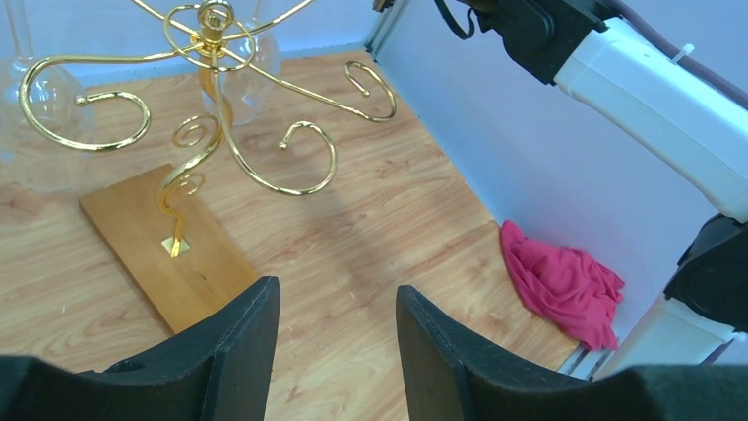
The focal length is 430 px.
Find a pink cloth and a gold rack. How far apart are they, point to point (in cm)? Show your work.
Pink cloth: at (566, 285), depth ≈ 70.5 cm
Gold rack: at (210, 38), depth ≈ 26.3 cm
Gap across the image ≈ 50.4 cm
Depth gap = 70.5 - 26.3 = 44.2 cm
Total distance = sqrt(gap across the image^2 + depth gap^2) = sqrt(50.4^2 + 44.2^2) = 67.0 cm
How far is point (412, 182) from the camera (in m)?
0.755
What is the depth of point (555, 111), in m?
0.716
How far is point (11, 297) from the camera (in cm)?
43.0
